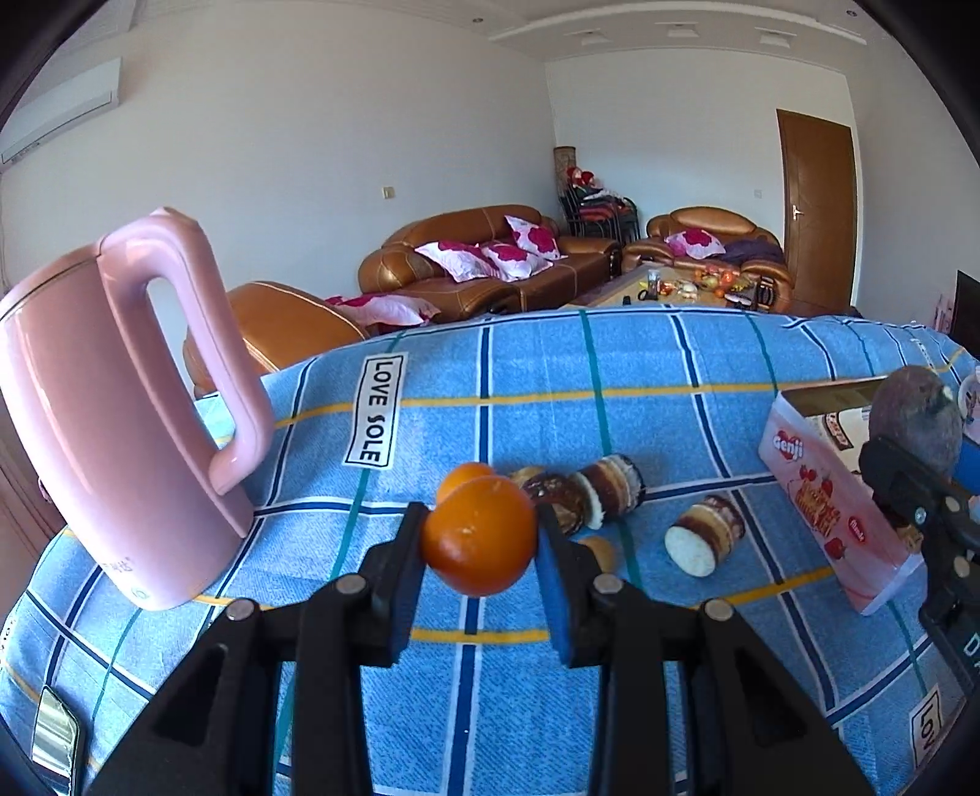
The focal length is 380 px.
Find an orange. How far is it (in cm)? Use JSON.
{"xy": [481, 534], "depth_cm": 9.7}
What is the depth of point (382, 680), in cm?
13.1
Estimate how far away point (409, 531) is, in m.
0.097
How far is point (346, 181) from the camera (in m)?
1.986
